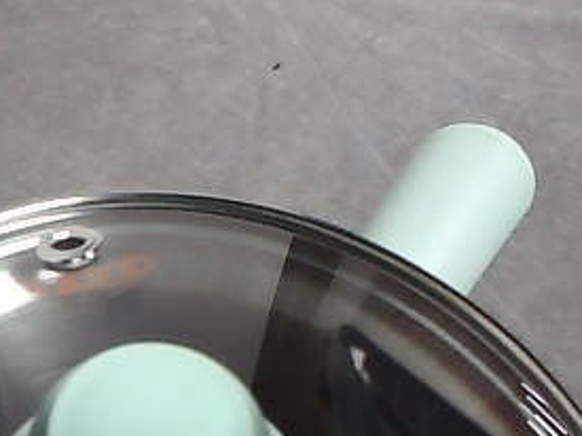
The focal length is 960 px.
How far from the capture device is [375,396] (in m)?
0.103

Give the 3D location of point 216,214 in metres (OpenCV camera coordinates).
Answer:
(-0.015, -0.001, 0.201)

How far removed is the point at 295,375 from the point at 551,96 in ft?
1.065

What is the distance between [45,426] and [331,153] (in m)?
0.319

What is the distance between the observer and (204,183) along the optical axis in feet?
1.336

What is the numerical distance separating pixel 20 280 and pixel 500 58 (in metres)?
0.351

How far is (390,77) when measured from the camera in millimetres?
470

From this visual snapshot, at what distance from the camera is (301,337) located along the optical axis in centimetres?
18.8

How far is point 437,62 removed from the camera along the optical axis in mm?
481

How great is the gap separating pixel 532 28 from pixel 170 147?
0.681 ft

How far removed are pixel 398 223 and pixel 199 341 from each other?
0.074 metres

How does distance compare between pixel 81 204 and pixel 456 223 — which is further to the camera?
pixel 456 223

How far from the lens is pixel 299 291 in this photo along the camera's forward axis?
193mm

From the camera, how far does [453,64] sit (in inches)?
18.95

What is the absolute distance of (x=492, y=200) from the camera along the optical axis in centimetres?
25.2

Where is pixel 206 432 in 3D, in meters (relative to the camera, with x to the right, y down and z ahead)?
(-0.011, 0.026, 0.121)

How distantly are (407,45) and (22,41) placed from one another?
0.193 m

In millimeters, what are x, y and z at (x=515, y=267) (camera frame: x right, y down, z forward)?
(87, 19, 397)

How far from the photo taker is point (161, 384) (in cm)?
12.4

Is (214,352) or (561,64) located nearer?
(214,352)

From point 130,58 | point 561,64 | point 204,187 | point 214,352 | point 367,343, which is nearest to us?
point 367,343

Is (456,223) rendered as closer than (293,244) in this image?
No

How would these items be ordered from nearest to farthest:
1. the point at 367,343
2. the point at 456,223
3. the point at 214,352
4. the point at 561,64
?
the point at 367,343
the point at 214,352
the point at 456,223
the point at 561,64
